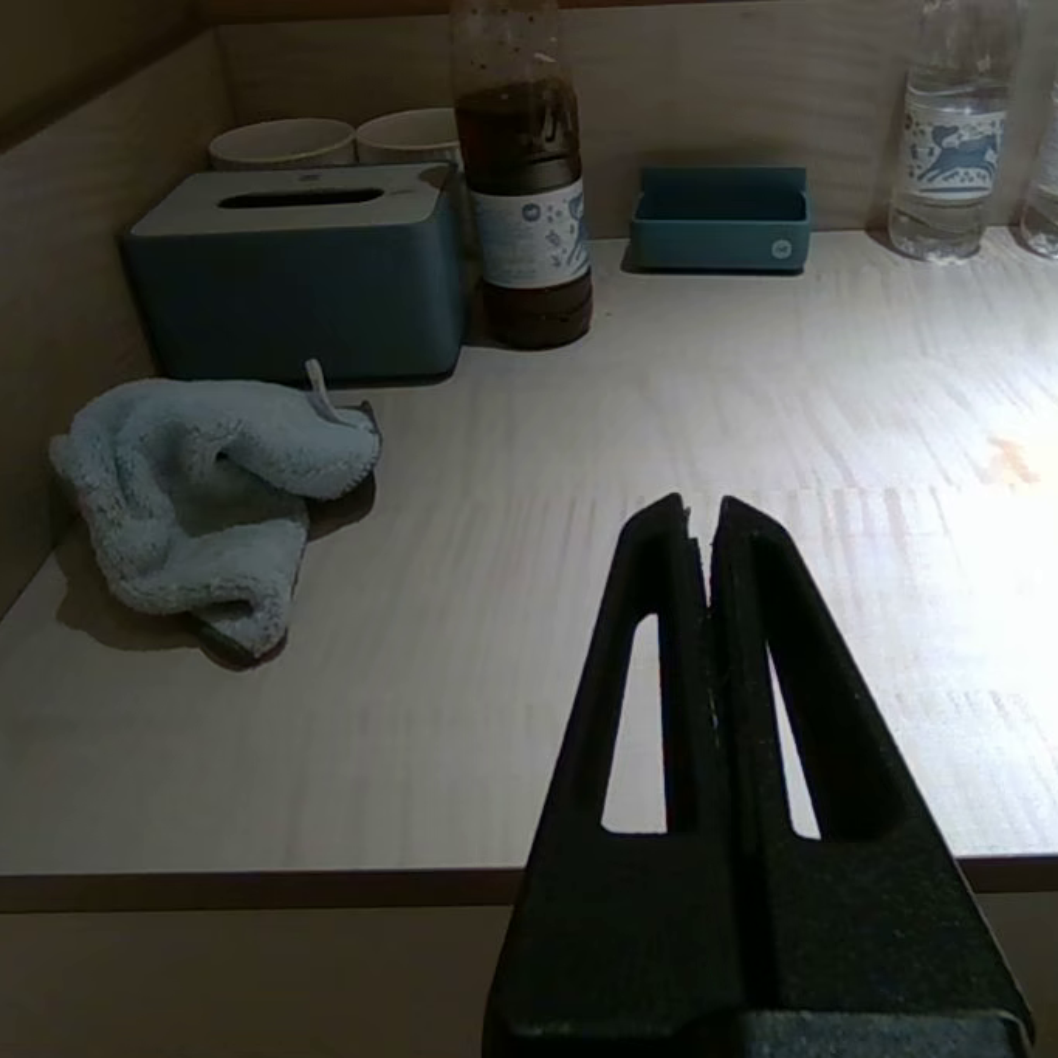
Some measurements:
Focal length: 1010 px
Which side edge of the frame is the light blue fluffy cloth at [197, 462] farthest from: left or right?
right

Would shoving the light blue fluffy cloth at [197, 462] leftward bring it closer to the middle of the picture?
no

